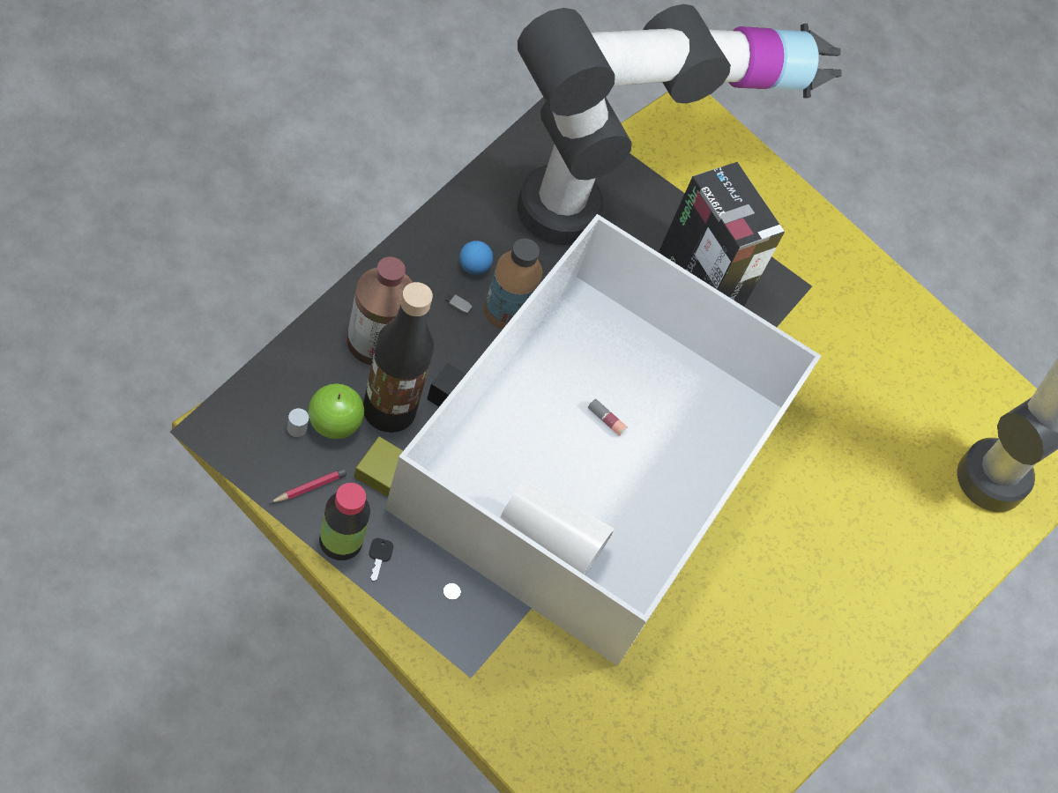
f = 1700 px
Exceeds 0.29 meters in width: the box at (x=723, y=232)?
no
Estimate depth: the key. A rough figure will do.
1.8 meters
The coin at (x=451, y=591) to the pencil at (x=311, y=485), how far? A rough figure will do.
0.2 meters
